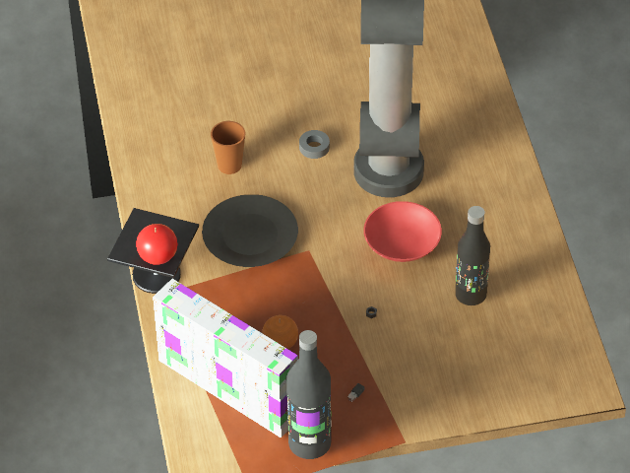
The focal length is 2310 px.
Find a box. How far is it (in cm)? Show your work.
Pixel: (223, 355)
Edge pixels: (154, 311), (286, 395)
Apparent size = √((286 − 154)² + (395 − 311)²) = 156 px
Actual size ≈ 29.2 cm
Distance from the camera = focal length × actual size / apparent size = 2310 × 29.2 / 156 = 432.4 cm
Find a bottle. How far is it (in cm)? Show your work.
Pixel: (308, 401)
Edge pixels: (287, 394), (330, 394)
Apparent size = 330 − 287 = 43 px
Actual size ≈ 7.3 cm
Distance from the camera = focal length × actual size / apparent size = 2310 × 7.3 / 43 = 392.2 cm
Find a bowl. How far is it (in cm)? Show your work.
Pixel: (402, 231)
Edge pixels: (363, 231), (441, 231)
Apparent size = 441 − 363 = 78 px
Actual size ≈ 14.9 cm
Distance from the camera = focal length × actual size / apparent size = 2310 × 14.9 / 78 = 441.3 cm
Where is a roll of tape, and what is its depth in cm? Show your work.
Pixel: (314, 150)
Edge pixels: (299, 144), (329, 144)
Apparent size = 329 − 299 = 30 px
Actual size ≈ 5.8 cm
Distance from the camera = focal length × actual size / apparent size = 2310 × 5.8 / 30 = 446.6 cm
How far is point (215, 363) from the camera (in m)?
4.118
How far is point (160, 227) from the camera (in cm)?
424.3
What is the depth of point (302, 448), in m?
4.085
